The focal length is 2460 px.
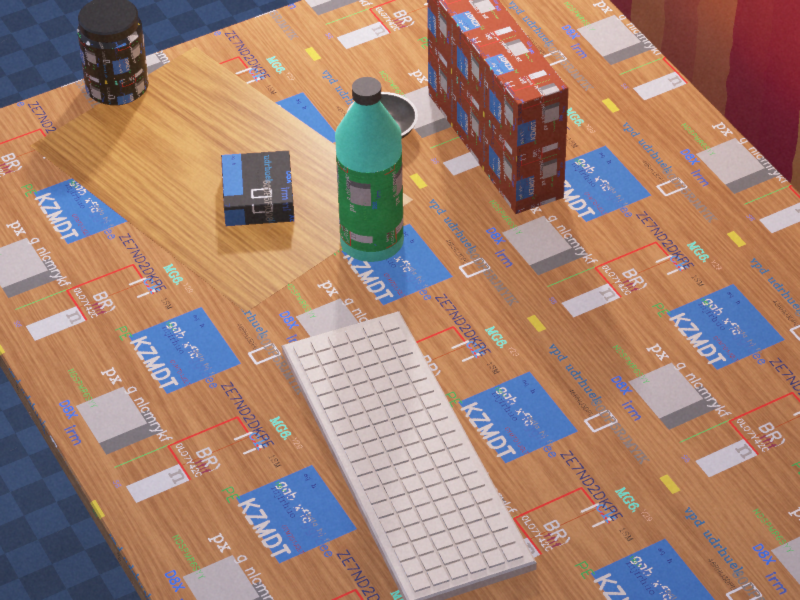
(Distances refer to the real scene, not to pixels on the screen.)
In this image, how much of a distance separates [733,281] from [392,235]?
1.195ft

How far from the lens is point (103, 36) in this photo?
2738 millimetres

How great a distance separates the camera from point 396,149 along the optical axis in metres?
2.536

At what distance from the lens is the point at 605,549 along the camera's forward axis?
7.723 feet

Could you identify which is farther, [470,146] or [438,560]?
[470,146]

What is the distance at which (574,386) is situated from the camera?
8.205 ft

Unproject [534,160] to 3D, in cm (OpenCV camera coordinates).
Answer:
(14.4, -14.9, 263.3)

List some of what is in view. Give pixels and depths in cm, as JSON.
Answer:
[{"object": "box", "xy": [499, 98], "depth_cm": 260.9}, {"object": "bottle", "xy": [369, 176], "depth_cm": 254.1}]

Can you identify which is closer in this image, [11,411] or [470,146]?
[470,146]

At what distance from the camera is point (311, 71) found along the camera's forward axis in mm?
2851

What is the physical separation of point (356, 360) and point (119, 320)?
0.859 ft

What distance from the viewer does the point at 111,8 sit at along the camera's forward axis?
276.5cm

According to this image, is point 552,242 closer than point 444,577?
No

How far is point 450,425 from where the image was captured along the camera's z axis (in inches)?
96.24

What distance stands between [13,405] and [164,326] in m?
0.970

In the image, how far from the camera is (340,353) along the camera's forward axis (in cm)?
251.5

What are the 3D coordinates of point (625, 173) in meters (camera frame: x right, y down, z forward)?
(0.249, -0.140, 2.721)

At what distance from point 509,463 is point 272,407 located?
25.0cm
